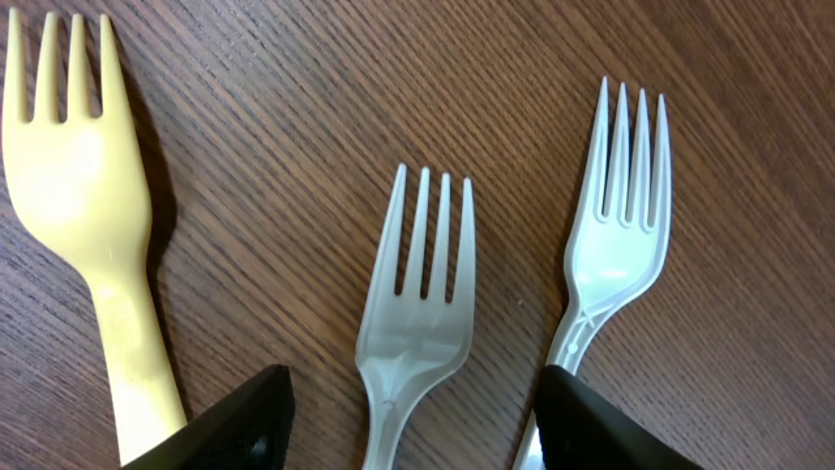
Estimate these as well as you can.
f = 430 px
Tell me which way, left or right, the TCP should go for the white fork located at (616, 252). With the gripper as reference, the white fork located at (616, 252) sits to the right.
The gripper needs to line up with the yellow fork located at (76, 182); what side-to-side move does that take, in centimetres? Lining my fingers up with the yellow fork located at (76, 182) takes a sideways move of 7.0 cm left.
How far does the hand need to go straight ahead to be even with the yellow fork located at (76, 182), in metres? Ignoring sideways offset, the yellow fork located at (76, 182) is ahead of the fingertips along the gripper's pointing direction by 0.012 m.
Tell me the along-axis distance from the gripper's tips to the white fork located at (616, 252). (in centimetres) Moving straight along its axis, the tool tip reaches the level of the white fork located at (616, 252) after 2.7 cm.
